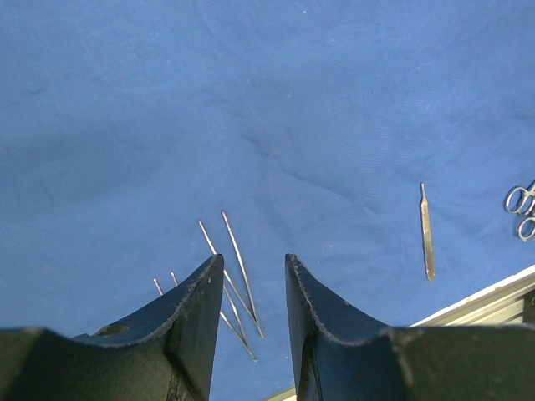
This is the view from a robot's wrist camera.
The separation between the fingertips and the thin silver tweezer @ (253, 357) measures 0.22 meters.
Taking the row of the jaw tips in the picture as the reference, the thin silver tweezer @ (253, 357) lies below it.
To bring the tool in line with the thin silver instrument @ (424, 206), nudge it right.
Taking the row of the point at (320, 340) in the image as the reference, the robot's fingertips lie above it.
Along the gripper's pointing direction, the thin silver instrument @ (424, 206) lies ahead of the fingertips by 0.14 meters.
